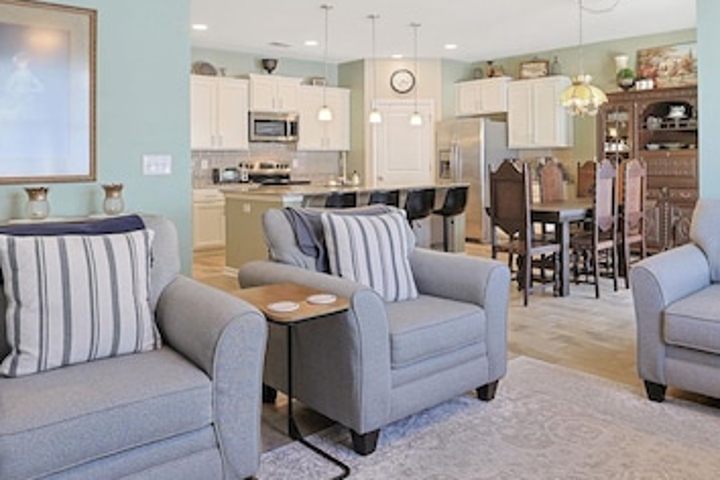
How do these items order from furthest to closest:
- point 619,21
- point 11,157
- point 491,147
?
point 491,147, point 619,21, point 11,157

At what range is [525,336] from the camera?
12.8ft

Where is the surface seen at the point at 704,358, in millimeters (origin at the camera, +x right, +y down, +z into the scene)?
(1584, 548, 2595)

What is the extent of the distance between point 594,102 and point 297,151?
452cm

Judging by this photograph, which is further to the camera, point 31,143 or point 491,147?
point 491,147

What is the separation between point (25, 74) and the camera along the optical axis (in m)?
3.51

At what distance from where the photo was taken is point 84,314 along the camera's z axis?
2.31 m

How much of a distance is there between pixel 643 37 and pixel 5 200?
21.8ft

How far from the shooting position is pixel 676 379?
270 cm

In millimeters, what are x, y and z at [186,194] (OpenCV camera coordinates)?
(-1106, -323, 4111)

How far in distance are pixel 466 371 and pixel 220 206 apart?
5.64m

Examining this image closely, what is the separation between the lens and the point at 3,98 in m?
3.48

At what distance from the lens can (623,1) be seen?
5.16 m

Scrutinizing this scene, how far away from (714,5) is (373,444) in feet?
10.0

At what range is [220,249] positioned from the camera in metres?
7.93

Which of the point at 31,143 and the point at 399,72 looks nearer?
the point at 31,143

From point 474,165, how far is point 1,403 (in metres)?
6.66

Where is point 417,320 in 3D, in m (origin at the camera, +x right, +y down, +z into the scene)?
(0.26, 0.34, 2.61)

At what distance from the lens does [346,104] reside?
8.81m

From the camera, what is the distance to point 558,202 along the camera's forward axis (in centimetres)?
547

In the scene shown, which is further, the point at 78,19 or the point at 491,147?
the point at 491,147

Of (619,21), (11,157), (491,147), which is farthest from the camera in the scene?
(491,147)

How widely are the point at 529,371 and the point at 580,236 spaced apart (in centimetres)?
234
